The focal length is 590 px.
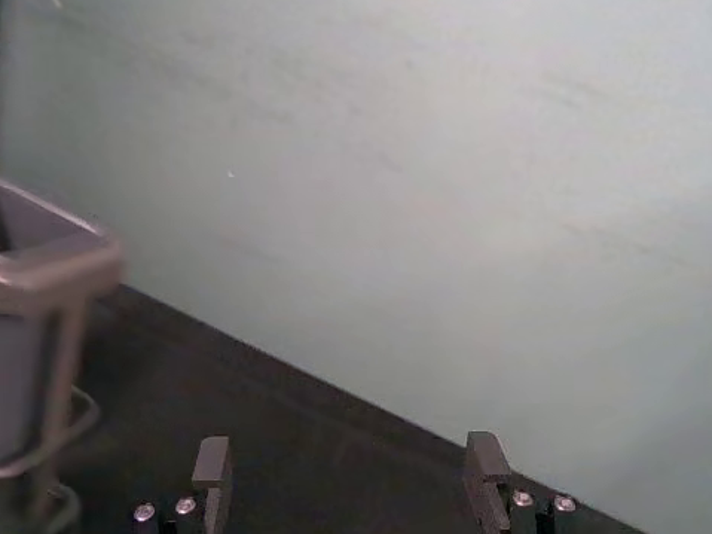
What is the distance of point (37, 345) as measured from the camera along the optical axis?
0.21 meters

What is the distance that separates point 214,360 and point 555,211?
44.0 cm

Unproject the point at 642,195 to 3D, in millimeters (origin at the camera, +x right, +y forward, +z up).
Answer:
(319, 674, 81)

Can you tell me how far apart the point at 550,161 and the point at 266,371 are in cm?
41.6

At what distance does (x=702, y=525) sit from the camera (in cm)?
77.9

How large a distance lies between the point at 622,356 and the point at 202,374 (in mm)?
523

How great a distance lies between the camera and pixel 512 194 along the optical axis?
2.325 feet

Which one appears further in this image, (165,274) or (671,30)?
(165,274)

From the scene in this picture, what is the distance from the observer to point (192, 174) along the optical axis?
2.650ft

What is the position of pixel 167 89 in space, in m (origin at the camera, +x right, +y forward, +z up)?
(-0.261, 0.780, 0.245)

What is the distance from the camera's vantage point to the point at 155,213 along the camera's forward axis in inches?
33.10

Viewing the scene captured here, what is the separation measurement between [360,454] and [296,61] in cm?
49.7

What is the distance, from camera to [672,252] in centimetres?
68.5

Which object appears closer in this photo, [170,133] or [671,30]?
[671,30]

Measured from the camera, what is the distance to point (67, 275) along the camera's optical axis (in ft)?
0.65

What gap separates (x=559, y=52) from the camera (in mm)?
650

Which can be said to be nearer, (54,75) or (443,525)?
(443,525)

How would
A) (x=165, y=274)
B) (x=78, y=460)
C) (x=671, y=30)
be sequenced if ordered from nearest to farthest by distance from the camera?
1. (x=78, y=460)
2. (x=671, y=30)
3. (x=165, y=274)

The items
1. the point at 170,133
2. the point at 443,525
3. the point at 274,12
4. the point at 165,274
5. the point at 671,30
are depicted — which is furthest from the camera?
the point at 165,274

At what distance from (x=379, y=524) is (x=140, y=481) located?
15.2cm

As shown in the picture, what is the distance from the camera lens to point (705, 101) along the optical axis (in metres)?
0.63

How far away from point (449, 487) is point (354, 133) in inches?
17.71

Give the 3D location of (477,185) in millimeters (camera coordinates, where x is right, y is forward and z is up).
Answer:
(146, 715, 99)
